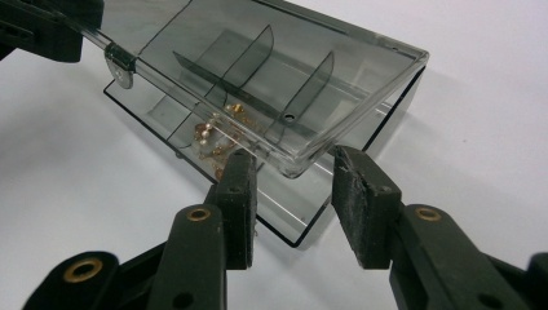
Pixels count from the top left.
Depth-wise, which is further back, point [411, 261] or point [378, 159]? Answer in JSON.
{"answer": "point [378, 159]"}
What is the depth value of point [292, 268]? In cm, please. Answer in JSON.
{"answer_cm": 16.9}
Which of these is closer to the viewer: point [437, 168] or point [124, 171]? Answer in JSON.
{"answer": "point [437, 168]"}
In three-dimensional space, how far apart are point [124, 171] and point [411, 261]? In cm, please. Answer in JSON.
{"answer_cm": 22.6}
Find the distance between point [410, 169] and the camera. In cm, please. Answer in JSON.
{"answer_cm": 17.6}
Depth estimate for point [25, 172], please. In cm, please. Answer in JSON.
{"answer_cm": 25.5}
